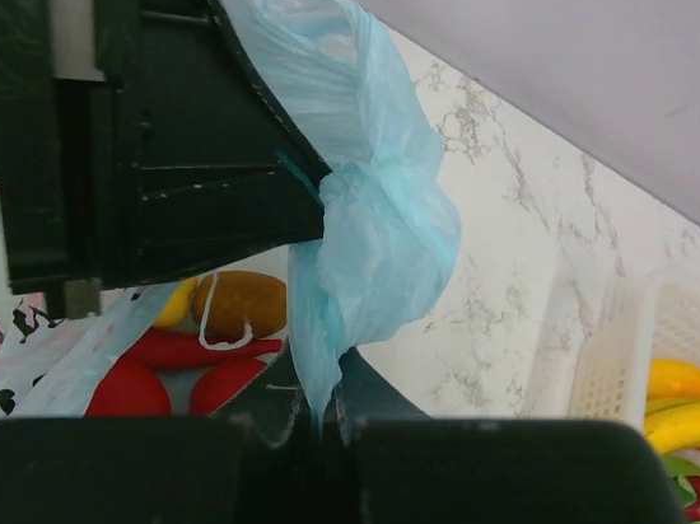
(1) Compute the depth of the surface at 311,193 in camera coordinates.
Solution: 15.4 centimeters
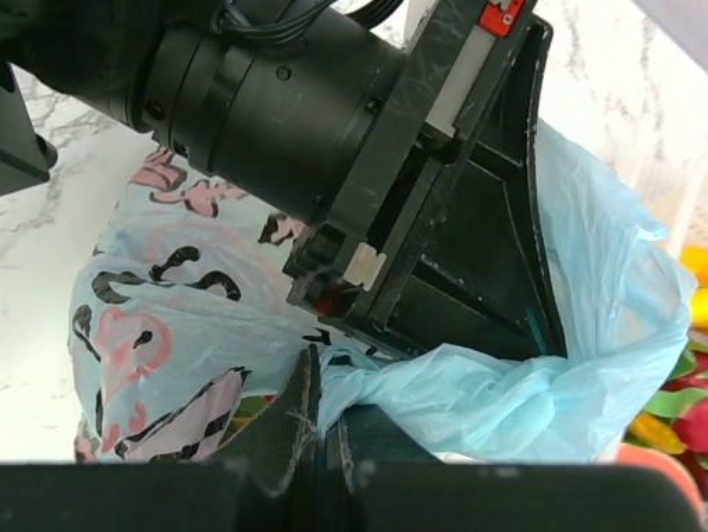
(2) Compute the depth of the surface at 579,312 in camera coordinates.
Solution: 15.8 centimeters
